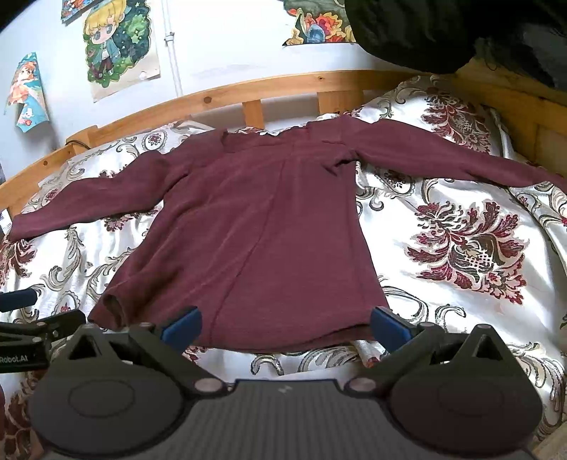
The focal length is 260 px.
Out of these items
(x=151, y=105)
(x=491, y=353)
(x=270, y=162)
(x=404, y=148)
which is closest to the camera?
(x=491, y=353)

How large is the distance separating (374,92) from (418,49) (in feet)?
0.86

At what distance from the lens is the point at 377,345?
0.597 ft

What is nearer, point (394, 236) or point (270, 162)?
point (394, 236)

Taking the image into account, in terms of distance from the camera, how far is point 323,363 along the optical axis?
201 millimetres

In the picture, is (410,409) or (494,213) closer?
(410,409)

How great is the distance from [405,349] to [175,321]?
0.09 metres

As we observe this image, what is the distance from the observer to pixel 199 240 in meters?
0.35

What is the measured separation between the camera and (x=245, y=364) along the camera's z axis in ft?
0.71

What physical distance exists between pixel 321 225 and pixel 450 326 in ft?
0.66

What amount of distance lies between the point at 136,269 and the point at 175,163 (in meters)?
0.31

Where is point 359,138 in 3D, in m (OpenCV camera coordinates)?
(0.129, -0.195, 0.435)

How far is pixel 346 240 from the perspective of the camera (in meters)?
0.31

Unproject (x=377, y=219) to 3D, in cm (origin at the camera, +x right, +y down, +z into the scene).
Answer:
(11.9, -3.7, 33.5)

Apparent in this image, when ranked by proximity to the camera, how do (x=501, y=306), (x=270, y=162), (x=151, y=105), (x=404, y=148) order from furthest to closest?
(x=151, y=105) → (x=270, y=162) → (x=404, y=148) → (x=501, y=306)

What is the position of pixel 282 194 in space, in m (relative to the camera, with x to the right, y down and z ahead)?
(-0.008, -0.079, 0.395)

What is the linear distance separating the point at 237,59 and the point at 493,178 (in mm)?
658

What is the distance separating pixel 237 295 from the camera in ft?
0.86

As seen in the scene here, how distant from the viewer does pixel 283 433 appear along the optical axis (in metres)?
0.04

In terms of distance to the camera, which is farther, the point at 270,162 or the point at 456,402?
the point at 270,162

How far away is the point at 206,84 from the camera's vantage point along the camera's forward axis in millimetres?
606

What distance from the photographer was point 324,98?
1.922ft

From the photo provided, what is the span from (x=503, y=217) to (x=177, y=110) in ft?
2.37
